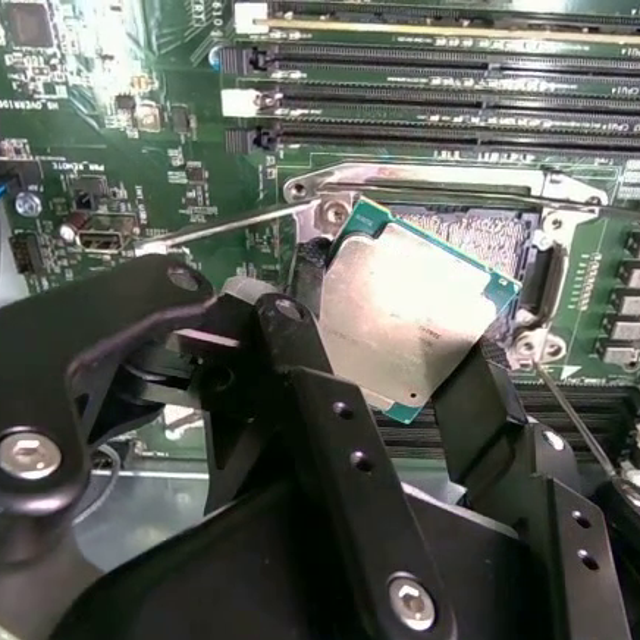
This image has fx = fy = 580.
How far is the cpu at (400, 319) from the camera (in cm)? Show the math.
Physical size: about 4.3 cm
Opposite edges: (323, 276), (464, 355)
Size in pixels = sqrt((464 - 323)^2 + (355 - 276)^2) = 162 px
Depth = focal length * physical size / size in pixels = 580 * 4.3 / 162 = 15.4 cm
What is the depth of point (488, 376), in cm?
14.4
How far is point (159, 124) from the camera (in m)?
0.172
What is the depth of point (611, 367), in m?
0.221
